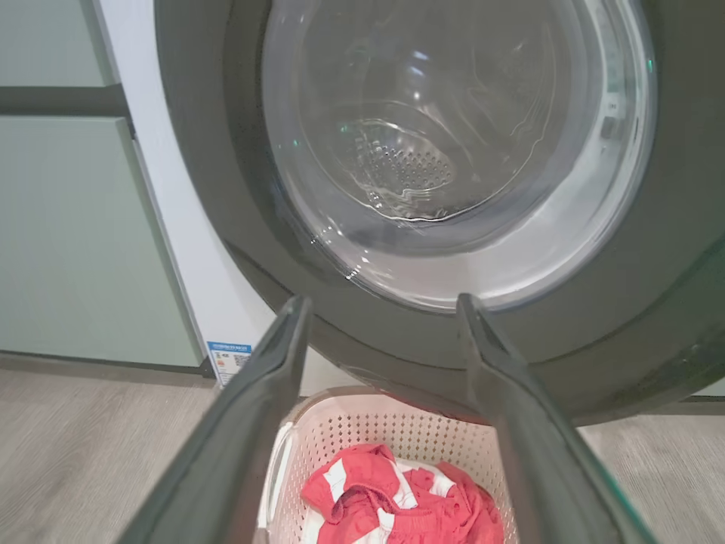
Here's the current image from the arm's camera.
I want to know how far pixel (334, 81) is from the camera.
About 363 mm
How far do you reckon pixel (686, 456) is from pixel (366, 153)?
About 707 mm
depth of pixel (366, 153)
About 405 mm
